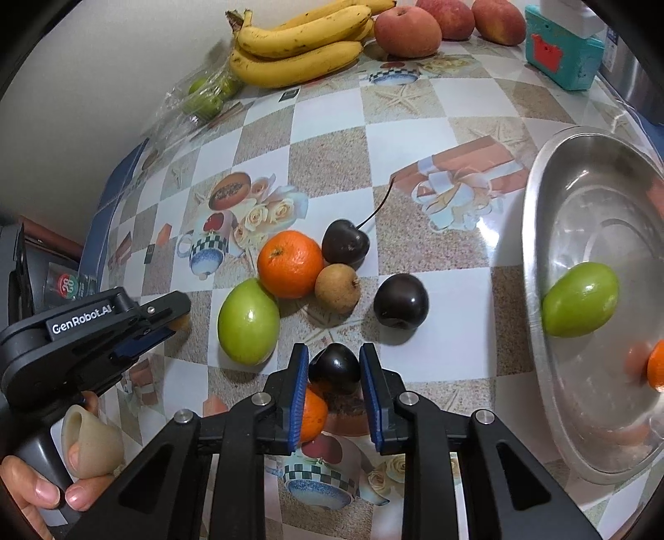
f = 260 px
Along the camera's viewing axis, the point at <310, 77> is 21.2 centimetres out.
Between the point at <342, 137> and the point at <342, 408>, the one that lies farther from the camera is the point at <342, 137>.
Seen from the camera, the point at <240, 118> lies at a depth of 24.3 centimetres.
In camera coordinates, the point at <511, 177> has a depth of 12.8 centimetres.
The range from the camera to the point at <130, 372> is 22.3 centimetres.
